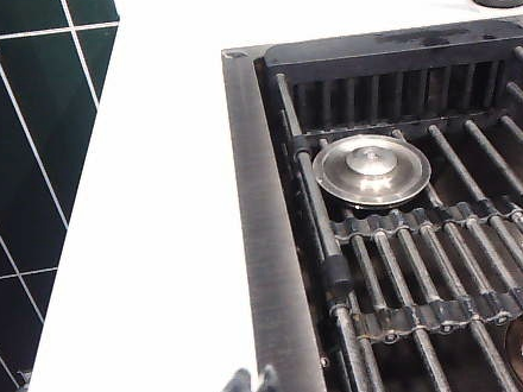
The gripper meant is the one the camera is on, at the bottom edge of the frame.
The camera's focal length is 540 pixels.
Question: Fingertips: closer than 10 centimetres to the round shiny metal disc @ <372, 171>? Return a boolean.
Answer: False

